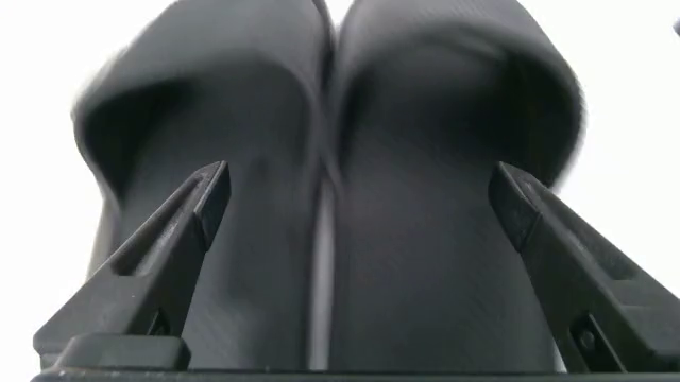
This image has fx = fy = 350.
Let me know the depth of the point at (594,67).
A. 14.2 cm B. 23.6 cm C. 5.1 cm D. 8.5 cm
B.
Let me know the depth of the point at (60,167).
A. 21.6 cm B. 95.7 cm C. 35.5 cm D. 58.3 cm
A.
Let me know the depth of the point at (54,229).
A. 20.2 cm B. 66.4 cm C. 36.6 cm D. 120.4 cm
A.
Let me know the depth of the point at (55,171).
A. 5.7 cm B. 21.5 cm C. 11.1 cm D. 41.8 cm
B.
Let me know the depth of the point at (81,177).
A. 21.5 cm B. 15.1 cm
A.
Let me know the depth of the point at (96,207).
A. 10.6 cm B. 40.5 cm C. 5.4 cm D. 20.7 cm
D.
